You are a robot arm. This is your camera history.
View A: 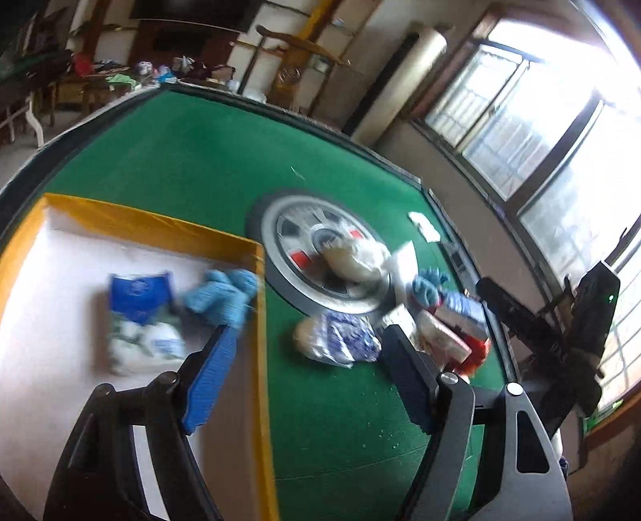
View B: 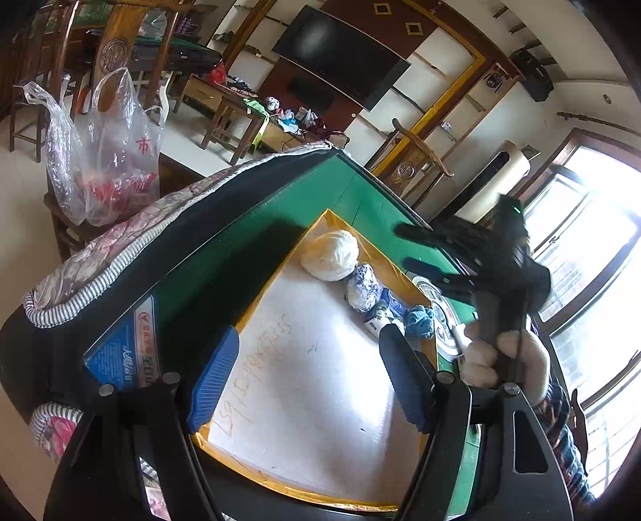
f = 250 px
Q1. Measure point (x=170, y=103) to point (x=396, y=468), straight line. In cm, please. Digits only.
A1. 270.8

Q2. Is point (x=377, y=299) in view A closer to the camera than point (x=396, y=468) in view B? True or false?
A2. false

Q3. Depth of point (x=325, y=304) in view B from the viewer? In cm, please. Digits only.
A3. 26.7

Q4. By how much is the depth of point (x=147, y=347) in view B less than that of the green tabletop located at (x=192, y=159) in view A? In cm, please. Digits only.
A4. 16.2

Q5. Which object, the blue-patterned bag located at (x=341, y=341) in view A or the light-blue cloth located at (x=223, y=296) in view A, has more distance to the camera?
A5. blue-patterned bag

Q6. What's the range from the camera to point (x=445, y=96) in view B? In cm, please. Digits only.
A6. 173.1

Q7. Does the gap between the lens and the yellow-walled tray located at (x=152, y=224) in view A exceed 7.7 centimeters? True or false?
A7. true

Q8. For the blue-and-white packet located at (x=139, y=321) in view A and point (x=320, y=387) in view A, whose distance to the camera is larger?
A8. point (x=320, y=387) in view A

